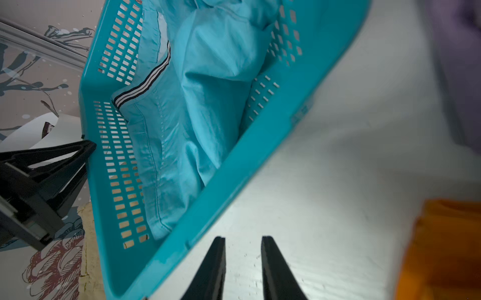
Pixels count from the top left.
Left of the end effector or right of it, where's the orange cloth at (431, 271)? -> Right
